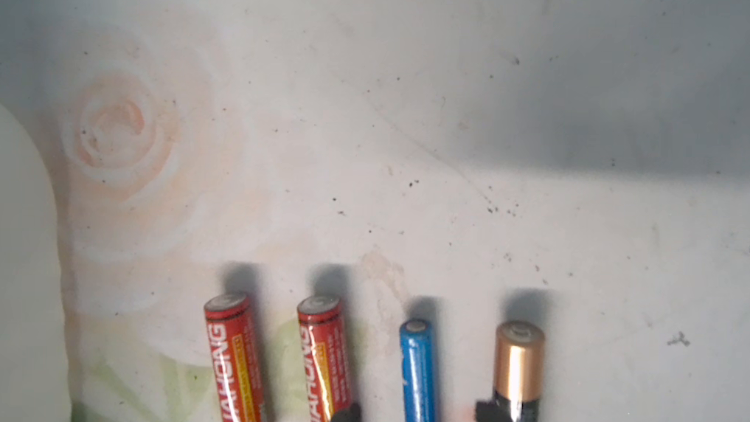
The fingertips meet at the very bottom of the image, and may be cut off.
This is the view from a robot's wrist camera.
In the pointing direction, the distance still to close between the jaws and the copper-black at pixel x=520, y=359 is 3.7cm.
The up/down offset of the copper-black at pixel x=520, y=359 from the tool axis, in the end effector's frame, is 2.7cm down.
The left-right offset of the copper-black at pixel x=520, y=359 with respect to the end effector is 3.3cm to the right.
